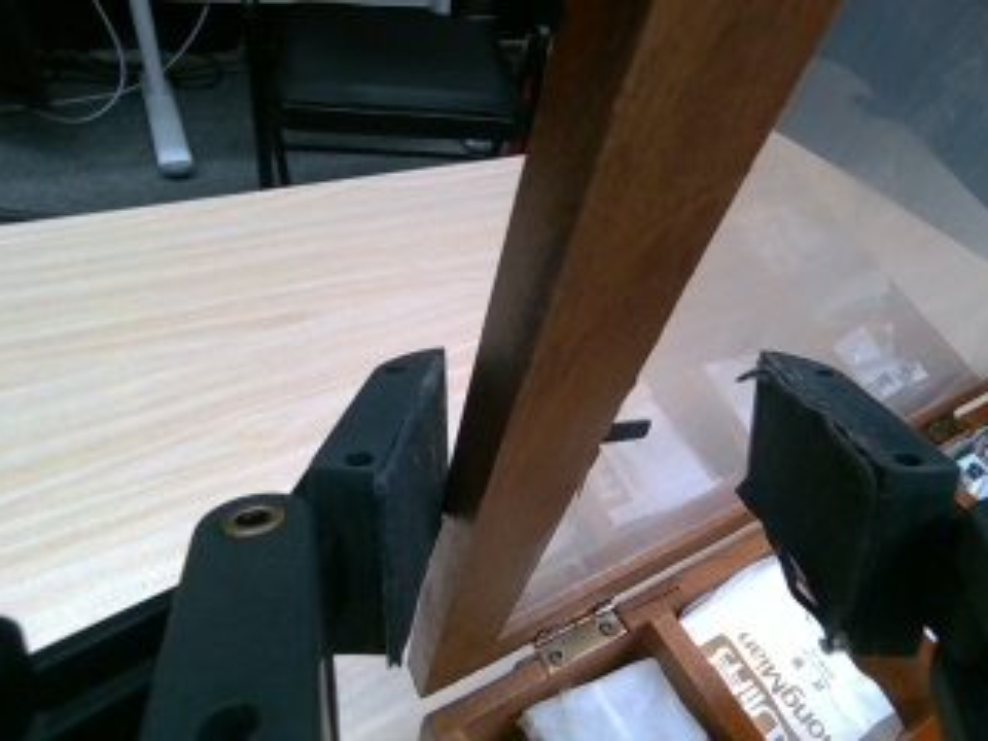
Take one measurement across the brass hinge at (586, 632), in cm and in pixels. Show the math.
Actual size: about 2.3 cm
Edges: (539, 656), (616, 618)
Size in the image = sqrt((616 - 539)^2 + (656 - 618)^2) = 86 px
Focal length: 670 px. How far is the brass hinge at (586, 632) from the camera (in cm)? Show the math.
Depth = focal length * actual size / size in the image = 670 * 2.3 / 86 = 17.9 cm
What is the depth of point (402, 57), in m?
1.077
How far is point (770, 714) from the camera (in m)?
0.180
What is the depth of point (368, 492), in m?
0.069
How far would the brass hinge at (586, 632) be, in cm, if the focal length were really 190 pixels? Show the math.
Depth = focal length * actual size / size in the image = 190 * 2.3 / 86 = 5.1 cm
